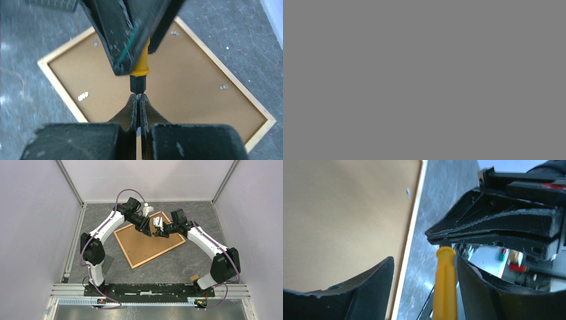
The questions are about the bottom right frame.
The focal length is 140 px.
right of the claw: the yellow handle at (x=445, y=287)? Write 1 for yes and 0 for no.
1
